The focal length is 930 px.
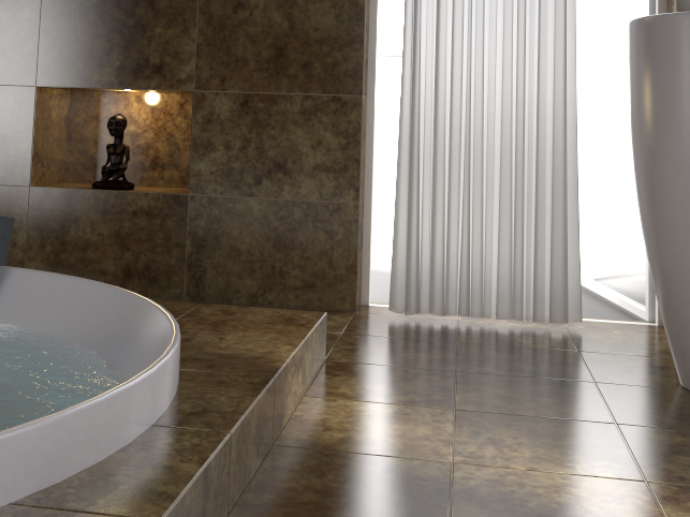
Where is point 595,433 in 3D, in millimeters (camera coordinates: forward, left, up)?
(2032, -503, -340)

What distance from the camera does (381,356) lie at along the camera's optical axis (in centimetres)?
259

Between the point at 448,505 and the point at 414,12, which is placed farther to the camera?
the point at 414,12

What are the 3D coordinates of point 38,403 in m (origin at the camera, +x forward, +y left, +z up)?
(1.74, 0.55, -0.25)

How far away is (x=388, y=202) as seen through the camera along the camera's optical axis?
5.59 meters

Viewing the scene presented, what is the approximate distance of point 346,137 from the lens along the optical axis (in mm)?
3107

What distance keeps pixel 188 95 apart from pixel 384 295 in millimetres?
1069

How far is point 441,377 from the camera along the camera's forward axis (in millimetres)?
2414

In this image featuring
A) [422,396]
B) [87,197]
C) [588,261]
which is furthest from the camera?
[588,261]

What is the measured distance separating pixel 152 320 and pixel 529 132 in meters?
1.51

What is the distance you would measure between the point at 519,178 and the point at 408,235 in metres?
0.40

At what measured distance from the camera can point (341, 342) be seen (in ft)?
8.95

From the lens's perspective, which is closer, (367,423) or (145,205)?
(367,423)

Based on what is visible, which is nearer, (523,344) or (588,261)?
(523,344)

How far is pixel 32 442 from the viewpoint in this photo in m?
1.23

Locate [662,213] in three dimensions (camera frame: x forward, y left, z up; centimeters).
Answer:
(229, -76, 11)

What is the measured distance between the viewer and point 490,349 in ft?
8.99

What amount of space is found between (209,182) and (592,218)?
1.61 meters

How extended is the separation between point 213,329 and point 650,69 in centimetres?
122

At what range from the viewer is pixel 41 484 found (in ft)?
4.13

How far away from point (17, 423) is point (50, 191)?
1769 mm

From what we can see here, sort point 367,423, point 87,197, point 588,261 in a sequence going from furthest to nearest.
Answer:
point 588,261 → point 87,197 → point 367,423

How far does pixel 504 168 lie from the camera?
3.00m
